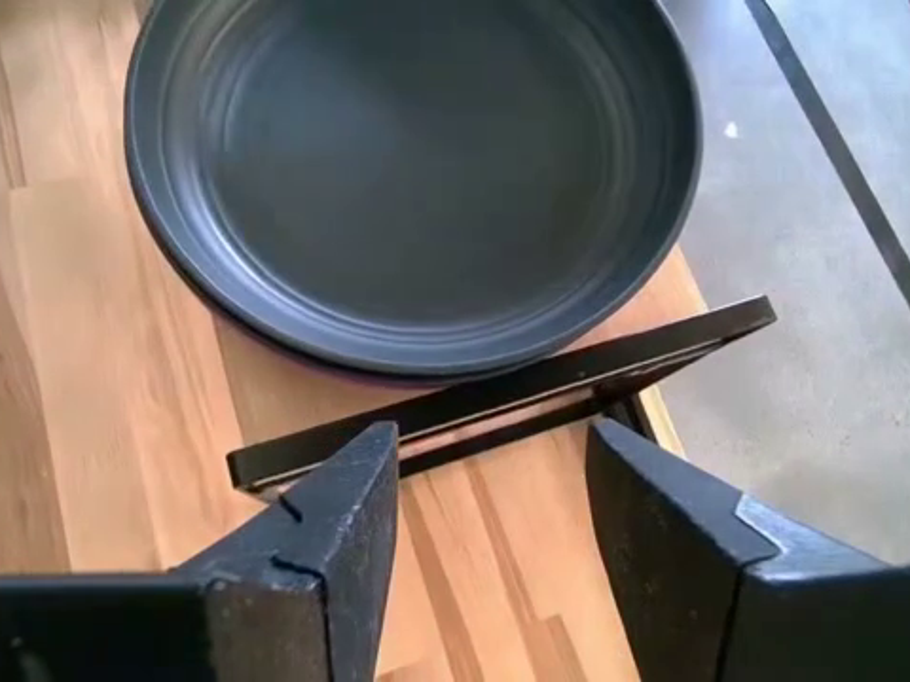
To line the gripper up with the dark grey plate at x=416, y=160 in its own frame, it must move 0.039 meters up.
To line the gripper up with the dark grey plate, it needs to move 0.019 meters to the left.
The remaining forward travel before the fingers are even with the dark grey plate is 0.140 meters.
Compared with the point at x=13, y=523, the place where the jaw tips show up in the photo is higher.
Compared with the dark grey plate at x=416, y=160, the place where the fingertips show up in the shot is lower.
